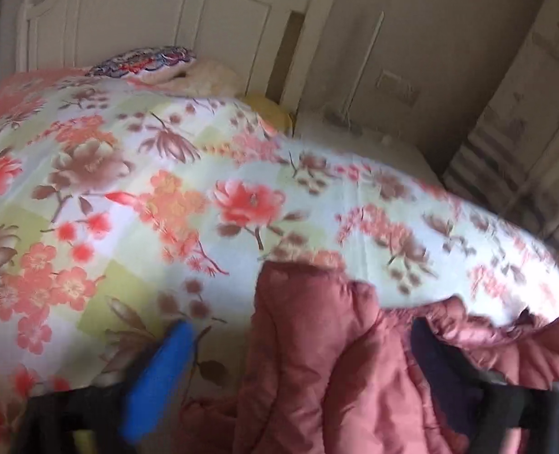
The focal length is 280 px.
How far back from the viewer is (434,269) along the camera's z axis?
27.3 cm

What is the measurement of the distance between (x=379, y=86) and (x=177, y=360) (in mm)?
1104

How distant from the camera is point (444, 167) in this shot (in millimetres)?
1084

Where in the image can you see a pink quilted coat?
(348, 400)

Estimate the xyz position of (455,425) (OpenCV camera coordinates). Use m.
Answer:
(0.048, 0.055, 0.052)

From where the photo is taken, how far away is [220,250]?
22.5 centimetres

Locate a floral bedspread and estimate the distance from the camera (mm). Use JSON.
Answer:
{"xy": [120, 200], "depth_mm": 195}

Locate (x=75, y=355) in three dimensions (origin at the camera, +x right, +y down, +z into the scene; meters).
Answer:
(-0.120, 0.070, 0.118)

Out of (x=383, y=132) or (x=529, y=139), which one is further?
(x=383, y=132)

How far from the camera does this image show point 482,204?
78.3 centimetres

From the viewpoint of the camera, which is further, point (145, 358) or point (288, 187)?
point (288, 187)

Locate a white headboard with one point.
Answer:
[156, 4]

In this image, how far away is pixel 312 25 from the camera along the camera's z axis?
0.777 meters

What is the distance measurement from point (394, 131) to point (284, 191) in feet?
3.046

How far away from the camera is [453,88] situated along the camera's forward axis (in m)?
0.871

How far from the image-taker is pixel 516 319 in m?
0.242

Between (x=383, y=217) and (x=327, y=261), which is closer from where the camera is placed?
(x=327, y=261)

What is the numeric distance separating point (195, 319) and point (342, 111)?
100.5 cm

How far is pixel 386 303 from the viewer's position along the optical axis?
0.225 m

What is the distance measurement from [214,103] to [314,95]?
2.421 feet
